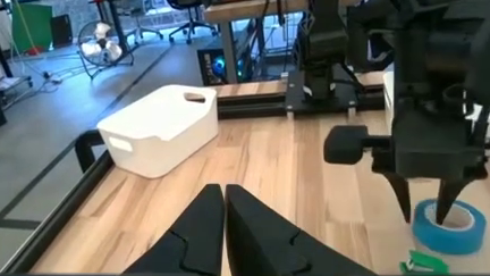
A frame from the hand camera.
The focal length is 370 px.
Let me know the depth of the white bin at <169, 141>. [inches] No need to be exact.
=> 23
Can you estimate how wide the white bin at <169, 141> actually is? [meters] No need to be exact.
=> 0.21
